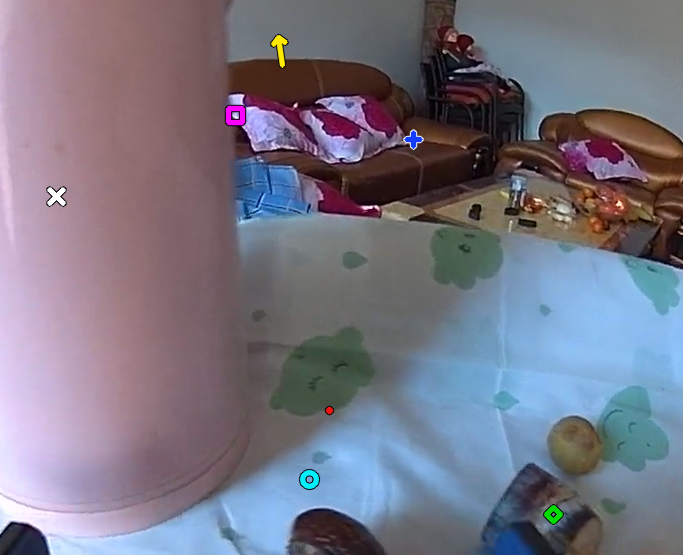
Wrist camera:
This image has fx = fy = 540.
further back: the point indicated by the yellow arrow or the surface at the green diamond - the point indicated by the yellow arrow
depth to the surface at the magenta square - 2.348 m
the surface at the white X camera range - 0.135 m
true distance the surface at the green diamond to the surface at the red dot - 0.124 m
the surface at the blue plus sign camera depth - 3.358 m
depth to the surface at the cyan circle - 0.215 m
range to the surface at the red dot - 0.257 m
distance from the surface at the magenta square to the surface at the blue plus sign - 1.379 m
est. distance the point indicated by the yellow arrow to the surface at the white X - 3.289 m
